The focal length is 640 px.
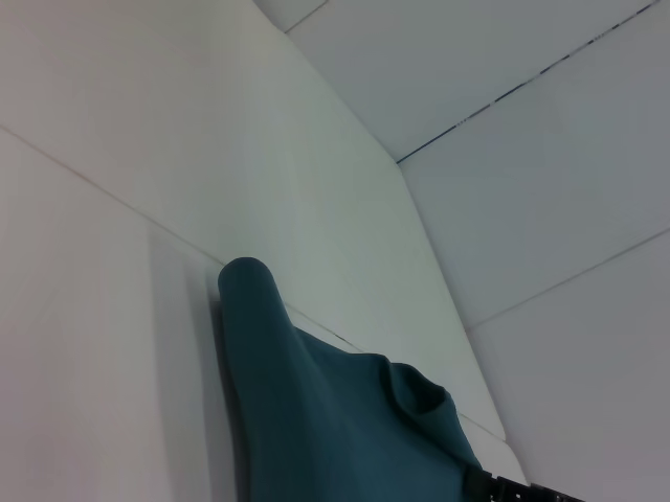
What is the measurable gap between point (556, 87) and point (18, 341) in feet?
3.53

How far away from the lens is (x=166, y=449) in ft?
1.05

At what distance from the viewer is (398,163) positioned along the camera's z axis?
50.02 inches

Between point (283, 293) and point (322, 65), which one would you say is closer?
point (283, 293)

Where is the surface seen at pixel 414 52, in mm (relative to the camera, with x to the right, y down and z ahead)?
(144, -341, 1077)

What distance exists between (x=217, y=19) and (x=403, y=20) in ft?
1.28

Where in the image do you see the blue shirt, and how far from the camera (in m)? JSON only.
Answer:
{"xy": [313, 419], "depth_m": 0.364}

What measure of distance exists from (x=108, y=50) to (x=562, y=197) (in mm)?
799

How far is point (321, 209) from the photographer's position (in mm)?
719

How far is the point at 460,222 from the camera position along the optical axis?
1.15m

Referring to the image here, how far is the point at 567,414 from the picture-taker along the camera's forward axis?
36.25 inches

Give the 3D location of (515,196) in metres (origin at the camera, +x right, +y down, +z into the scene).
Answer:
(0.323, -0.102, 1.105)

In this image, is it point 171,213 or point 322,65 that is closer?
point 171,213

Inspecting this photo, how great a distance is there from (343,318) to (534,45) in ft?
2.47

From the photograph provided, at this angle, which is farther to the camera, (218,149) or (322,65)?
(322,65)

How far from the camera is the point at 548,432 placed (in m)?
0.93

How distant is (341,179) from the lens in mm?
862

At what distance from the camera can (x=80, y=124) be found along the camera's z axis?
39.9cm
